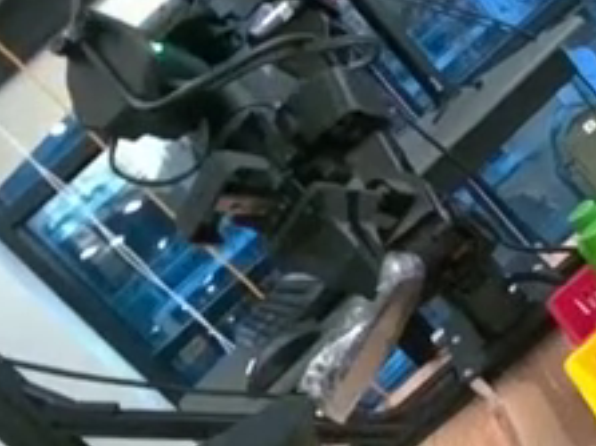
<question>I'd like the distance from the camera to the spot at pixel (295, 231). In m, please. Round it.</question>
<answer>0.5</answer>
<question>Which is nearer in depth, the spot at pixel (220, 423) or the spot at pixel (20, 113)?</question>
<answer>spot at pixel (220, 423)</answer>
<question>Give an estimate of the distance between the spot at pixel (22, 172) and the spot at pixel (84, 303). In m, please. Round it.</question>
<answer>0.6</answer>
